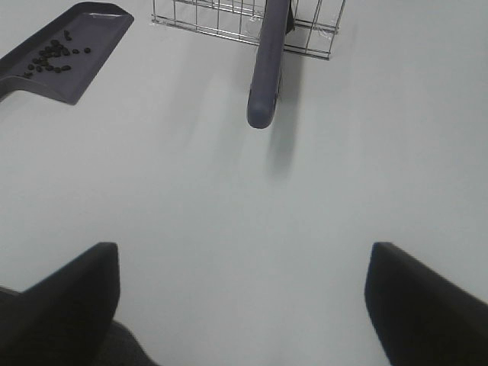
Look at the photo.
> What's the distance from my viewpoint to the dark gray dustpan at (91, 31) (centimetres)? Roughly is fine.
60 cm
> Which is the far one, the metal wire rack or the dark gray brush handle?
the metal wire rack
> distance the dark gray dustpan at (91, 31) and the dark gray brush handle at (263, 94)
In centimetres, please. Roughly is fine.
38 cm
